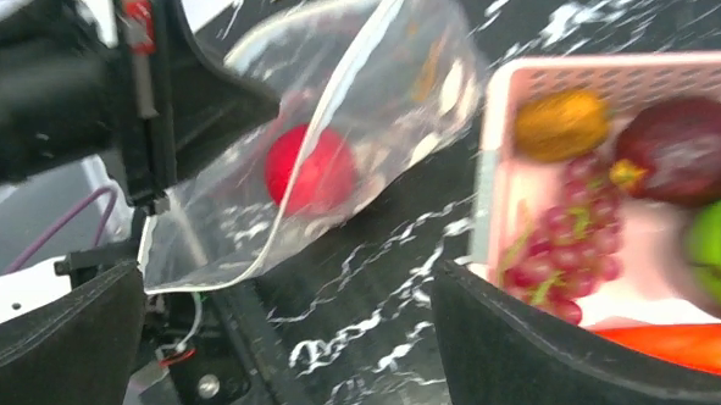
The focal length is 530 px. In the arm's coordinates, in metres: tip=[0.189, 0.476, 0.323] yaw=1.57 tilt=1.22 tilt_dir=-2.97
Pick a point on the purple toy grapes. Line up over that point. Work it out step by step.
Purple toy grapes: at (556, 253)
Where the gripper would land: (449, 332)
Error right in the image ≈ 0.082 m
Error up in the image ≈ 0.046 m
Image right, in the arm's axes = (cos(yaw), sin(yaw)) = (cos(1.57), sin(1.57)) = (0.001, 1.000)
Image up, in the arm's axes = (-sin(yaw), cos(yaw)) = (-1.000, 0.001)
Move = error right · image right + error up · image up = 0.082 · (0.001, 1.000) + 0.046 · (-1.000, 0.001) = (-0.046, 0.082) m
New position = tip + move = (0.189, 0.476) + (-0.046, 0.082) = (0.143, 0.558) m
Length of the move = √((-0.046)² + 0.082²) = 0.094 m
Already lined up (within 0.02 m)? 0.094 ≥ 0.02, so no
